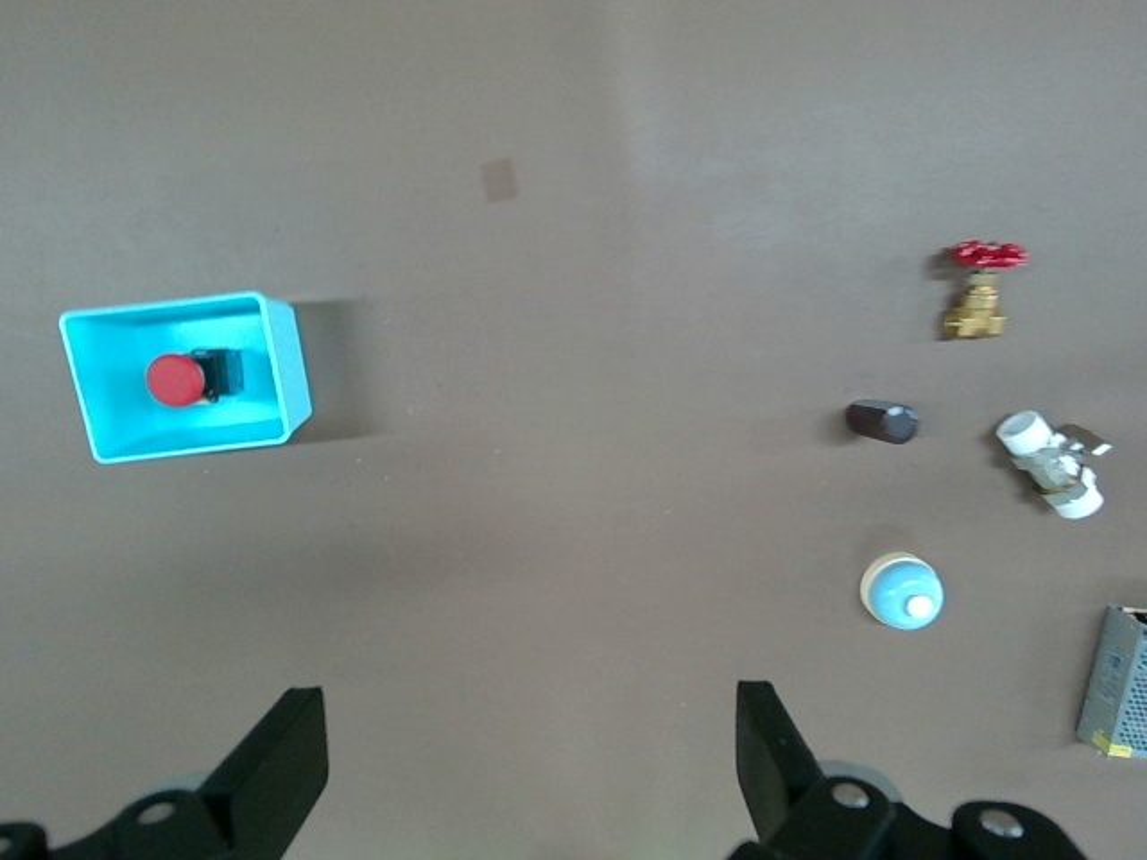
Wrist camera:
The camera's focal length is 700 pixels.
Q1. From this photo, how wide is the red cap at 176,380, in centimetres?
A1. About 4.0 cm.

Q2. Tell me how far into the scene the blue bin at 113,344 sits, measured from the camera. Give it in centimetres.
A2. About 52.3 cm.

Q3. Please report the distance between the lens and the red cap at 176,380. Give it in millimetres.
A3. About 482 mm.

